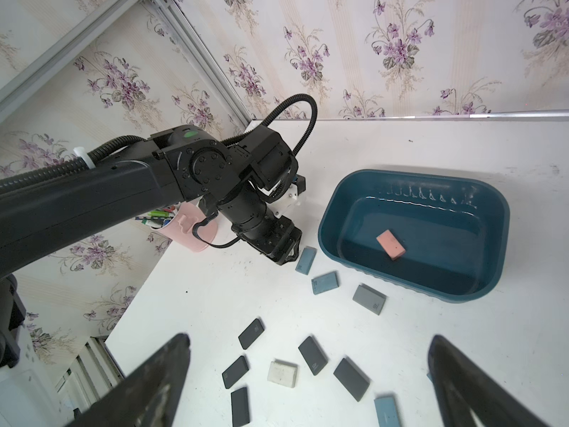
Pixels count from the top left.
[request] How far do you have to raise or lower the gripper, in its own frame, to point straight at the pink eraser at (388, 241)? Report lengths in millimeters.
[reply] down by 129 millimeters
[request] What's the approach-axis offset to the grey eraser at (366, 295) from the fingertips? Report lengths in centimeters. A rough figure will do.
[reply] 22 centimeters
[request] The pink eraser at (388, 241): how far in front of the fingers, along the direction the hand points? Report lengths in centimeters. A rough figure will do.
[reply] 27 centimeters
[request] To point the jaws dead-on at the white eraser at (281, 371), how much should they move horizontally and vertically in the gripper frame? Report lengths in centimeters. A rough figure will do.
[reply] left by 4 centimeters; down by 28 centimeters
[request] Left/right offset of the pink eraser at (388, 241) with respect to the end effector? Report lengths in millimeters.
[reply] right by 137 millimeters
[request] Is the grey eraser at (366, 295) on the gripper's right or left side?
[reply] right
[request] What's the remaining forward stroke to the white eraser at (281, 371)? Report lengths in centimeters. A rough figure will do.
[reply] 17 centimeters
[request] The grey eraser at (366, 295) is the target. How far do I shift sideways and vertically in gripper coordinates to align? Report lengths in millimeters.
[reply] right by 96 millimeters; down by 188 millimeters
